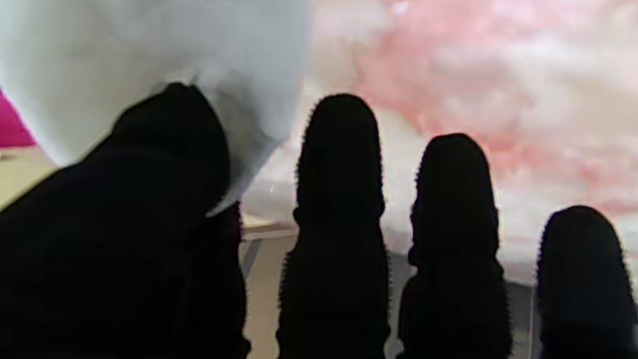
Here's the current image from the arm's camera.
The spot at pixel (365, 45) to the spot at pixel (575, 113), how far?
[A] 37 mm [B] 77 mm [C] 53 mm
B
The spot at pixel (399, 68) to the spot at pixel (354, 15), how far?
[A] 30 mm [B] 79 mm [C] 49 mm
A
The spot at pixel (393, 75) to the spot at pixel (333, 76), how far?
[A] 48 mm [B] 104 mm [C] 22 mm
C
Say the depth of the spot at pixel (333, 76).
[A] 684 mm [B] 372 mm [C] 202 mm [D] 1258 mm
C
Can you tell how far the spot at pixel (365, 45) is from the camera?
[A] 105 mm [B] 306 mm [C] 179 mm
C
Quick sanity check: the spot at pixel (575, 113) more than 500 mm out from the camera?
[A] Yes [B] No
B
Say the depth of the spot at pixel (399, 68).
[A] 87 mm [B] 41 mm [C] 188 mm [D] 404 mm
C
